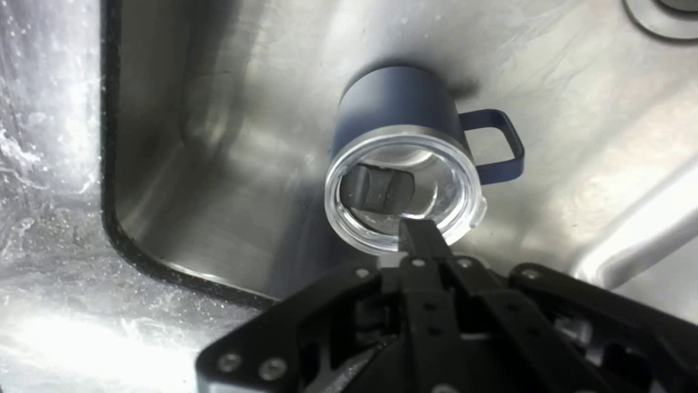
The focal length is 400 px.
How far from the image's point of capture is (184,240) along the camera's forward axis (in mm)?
256

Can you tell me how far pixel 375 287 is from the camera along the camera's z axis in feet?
0.386

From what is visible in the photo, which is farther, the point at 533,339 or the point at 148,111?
the point at 148,111

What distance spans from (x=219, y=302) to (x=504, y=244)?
0.273 metres

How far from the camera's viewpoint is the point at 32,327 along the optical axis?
10.98 inches

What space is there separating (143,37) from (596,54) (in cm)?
27.4

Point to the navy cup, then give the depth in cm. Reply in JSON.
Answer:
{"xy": [400, 101], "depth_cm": 22.7}

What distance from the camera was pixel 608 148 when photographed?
0.314 meters

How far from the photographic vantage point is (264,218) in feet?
1.016

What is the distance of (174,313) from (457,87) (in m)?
0.247

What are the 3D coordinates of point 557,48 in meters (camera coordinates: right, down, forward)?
(0.139, -0.100, 0.268)

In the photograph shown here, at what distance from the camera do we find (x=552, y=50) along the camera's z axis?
269mm

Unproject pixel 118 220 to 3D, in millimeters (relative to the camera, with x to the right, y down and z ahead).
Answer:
(-123, 12, 213)

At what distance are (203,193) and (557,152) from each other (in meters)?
0.275

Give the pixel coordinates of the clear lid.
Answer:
(435, 183)

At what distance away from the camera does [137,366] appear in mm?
306

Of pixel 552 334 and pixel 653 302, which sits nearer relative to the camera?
pixel 552 334

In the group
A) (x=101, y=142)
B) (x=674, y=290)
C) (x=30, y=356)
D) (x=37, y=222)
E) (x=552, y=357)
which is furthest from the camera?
(x=674, y=290)

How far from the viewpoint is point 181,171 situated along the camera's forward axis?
277 millimetres

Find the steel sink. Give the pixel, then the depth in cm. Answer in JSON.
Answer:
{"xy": [262, 185], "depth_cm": 32.8}
